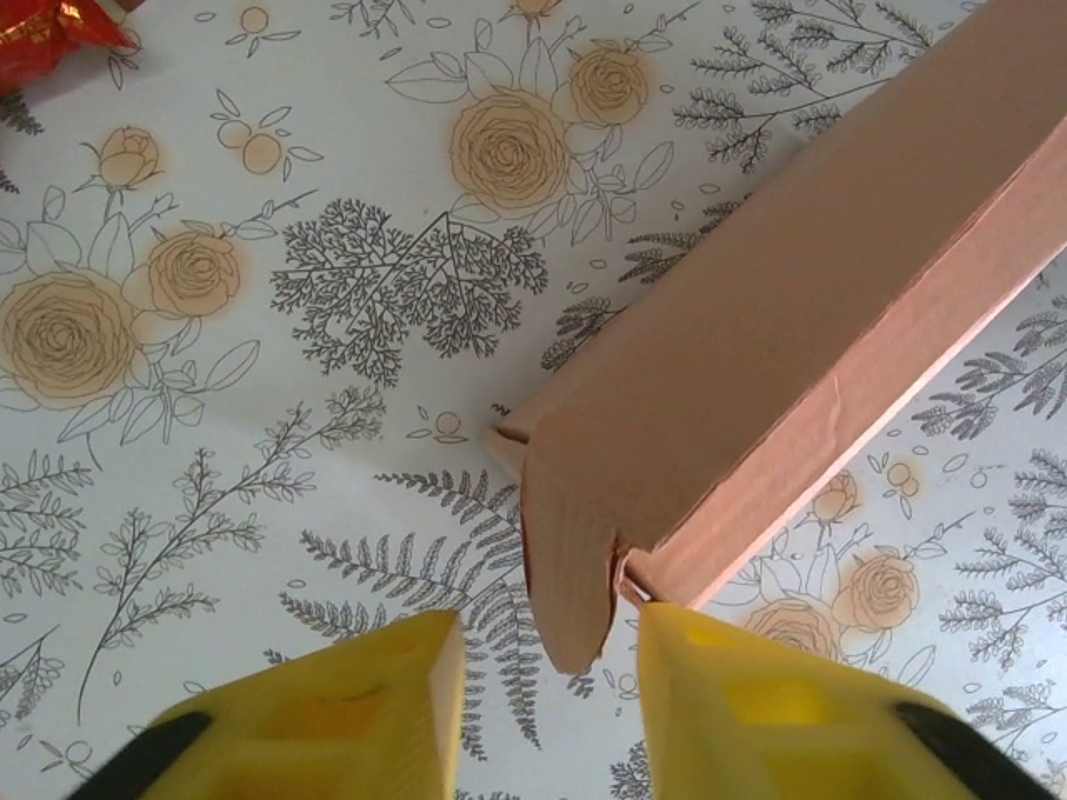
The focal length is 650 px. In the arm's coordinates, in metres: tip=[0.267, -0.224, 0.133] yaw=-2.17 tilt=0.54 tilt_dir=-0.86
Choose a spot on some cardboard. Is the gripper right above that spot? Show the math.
Cardboard: pixel (691, 429)
Where the gripper would land: (493, 531)
Gap right in the picture ~ 0.027 m
Gap up in the picture ~ 0.030 m
Picture right, in the arm's axes = (cos(yaw), sin(yaw)) = (cos(-2.17), sin(-2.17)) = (-0.564, -0.826)
Picture up, in the arm's axes = (-sin(yaw), cos(yaw)) = (0.826, -0.564)
Move = gap right * picture right + gap up * picture up = 0.027 * (-0.564, -0.826) + 0.030 * (0.826, -0.564) = (0.010, -0.039) m
Goal = tip + move = (0.267, -0.224) + (0.010, -0.039) = (0.277, -0.263) m
Length of the move = sqrt(0.010**2 + (-0.039)**2) = 0.040 m
Lined up (within 0.02 m)? 0.040 >= 0.02, so no
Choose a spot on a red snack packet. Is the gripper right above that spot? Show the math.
Red snack packet: pixel (42, 32)
Where the gripper would land: (493, 531)
Gap right in the picture ~ -0.119 m
Gap up in the picture ~ 0.138 m
Picture right, in the arm's axes = (cos(yaw), sin(yaw)) = (cos(-2.17), sin(-2.17)) = (-0.564, -0.826)
Picture up, in the arm's axes = (-sin(yaw), cos(yaw)) = (0.826, -0.564)
Move = gap right * picture right + gap up * picture up = -0.119 * (-0.564, -0.826) + 0.138 * (0.826, -0.564) = (0.181, 0.020) m
Goal = tip + move = (0.267, -0.224) + (0.181, 0.020) = (0.448, -0.204) m
Length of the move = sqrt(0.181**2 + 0.020**2) = 0.182 m
Lined up (within 0.02 m)? 0.182 >= 0.02, so no
